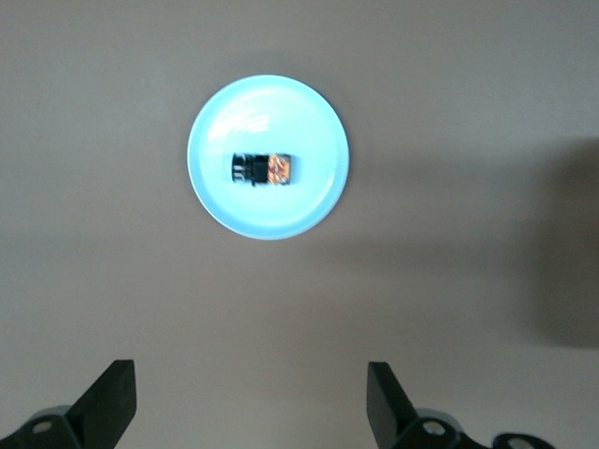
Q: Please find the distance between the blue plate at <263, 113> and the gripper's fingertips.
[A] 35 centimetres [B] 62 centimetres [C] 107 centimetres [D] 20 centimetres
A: A
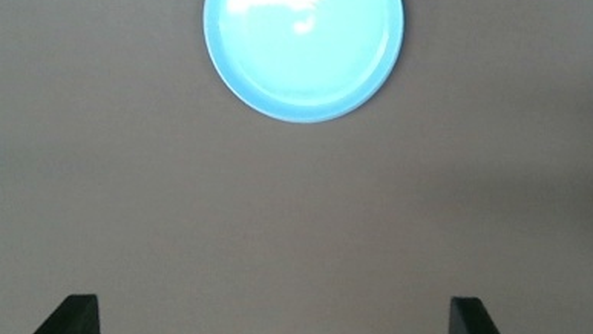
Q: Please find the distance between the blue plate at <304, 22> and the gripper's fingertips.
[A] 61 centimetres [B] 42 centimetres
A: B
